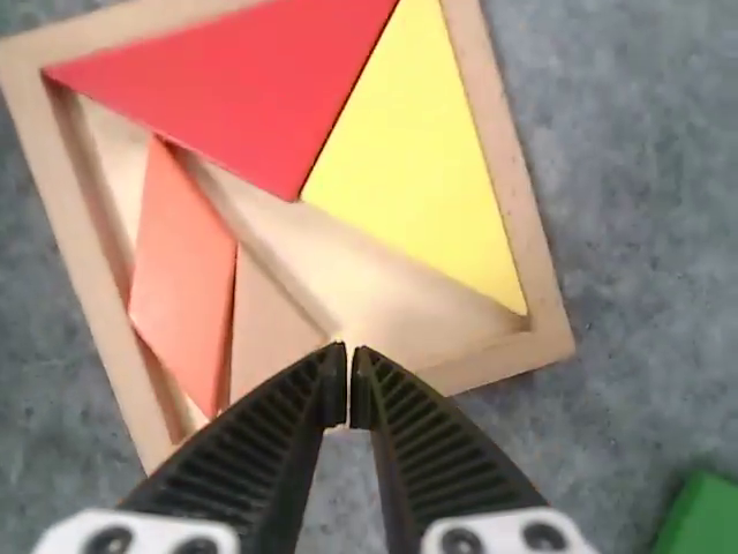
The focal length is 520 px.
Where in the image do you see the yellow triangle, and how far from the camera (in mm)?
(426, 161), 138 mm

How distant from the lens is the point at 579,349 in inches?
6.10

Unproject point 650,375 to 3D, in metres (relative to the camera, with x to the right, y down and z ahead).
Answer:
(0.081, 0.030, 0.157)

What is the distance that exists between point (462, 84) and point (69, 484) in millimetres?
155

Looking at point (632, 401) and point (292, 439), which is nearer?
point (292, 439)

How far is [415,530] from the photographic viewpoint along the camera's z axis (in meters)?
0.076

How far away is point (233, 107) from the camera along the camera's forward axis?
0.134m

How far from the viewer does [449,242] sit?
14.1 centimetres

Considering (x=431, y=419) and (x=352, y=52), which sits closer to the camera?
(x=431, y=419)

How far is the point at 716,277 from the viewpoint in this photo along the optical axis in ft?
0.506

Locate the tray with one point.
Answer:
(507,174)

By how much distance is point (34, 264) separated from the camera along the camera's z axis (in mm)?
142

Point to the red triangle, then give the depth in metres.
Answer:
(241, 82), 0.134 metres

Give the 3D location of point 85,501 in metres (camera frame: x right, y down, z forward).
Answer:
(-0.083, 0.063, 0.148)

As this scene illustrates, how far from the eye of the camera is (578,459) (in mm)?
157

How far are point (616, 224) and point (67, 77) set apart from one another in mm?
153

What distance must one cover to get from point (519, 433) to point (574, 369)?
0.082ft

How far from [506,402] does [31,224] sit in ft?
0.465

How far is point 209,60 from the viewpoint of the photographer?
13.4cm

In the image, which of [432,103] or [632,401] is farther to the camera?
[632,401]
